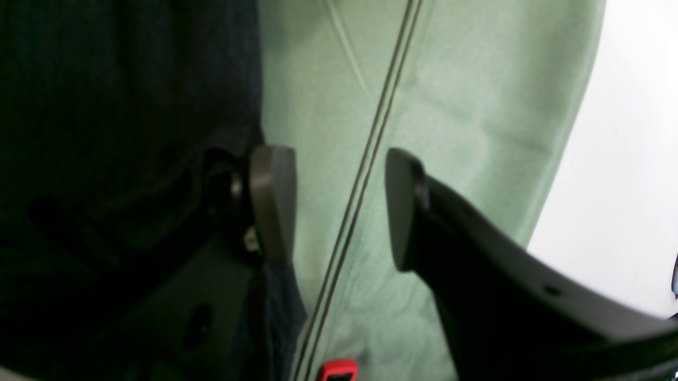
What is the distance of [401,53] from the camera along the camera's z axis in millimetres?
186

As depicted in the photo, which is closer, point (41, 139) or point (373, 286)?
point (41, 139)

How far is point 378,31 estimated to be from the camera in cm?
17.7

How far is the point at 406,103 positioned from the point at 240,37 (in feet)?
0.359

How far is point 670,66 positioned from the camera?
1.046 feet

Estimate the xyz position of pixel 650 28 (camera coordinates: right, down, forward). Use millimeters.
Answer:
(303, -159, 276)

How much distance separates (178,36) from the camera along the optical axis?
13.6cm

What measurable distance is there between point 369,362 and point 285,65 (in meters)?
0.231

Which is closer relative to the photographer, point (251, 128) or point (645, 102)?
point (251, 128)

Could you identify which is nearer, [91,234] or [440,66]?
[91,234]

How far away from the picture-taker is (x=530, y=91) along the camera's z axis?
0.232 metres

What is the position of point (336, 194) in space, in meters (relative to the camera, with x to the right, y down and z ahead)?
(-0.002, 0.002, 0.193)

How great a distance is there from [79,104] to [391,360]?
10.71 inches

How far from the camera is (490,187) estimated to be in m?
0.241

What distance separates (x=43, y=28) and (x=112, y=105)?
3.7cm

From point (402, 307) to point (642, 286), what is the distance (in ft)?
1.538

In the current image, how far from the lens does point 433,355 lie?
26.2cm

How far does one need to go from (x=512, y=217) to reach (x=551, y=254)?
0.101 meters

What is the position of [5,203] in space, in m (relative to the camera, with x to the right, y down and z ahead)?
(-0.153, 0.006, 0.129)

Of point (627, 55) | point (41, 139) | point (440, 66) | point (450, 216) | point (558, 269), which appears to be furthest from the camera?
point (558, 269)

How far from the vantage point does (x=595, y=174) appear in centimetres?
30.5

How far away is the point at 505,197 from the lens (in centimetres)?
24.8

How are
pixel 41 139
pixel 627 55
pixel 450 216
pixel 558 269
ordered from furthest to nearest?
pixel 558 269 > pixel 627 55 > pixel 41 139 > pixel 450 216
